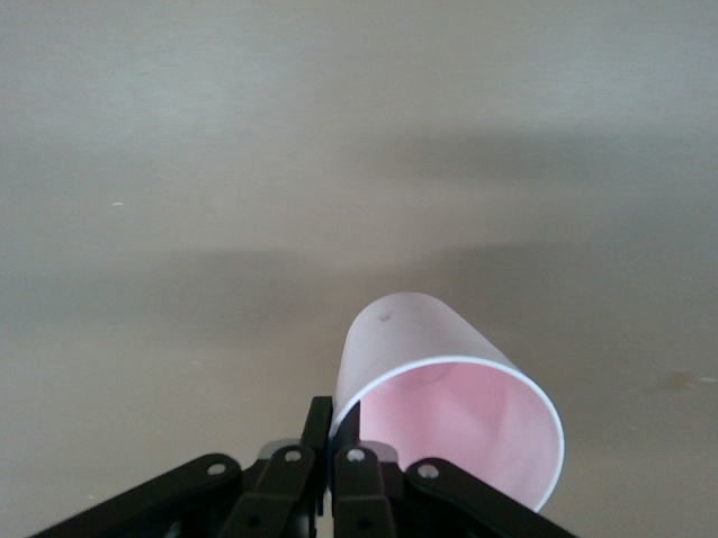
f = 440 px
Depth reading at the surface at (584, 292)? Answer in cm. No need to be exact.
roughly 34cm
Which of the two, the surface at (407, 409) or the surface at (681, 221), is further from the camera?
the surface at (681, 221)
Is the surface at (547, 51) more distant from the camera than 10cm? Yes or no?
yes
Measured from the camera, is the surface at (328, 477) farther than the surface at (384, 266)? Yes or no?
no
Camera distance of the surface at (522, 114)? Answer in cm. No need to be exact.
roughly 30cm
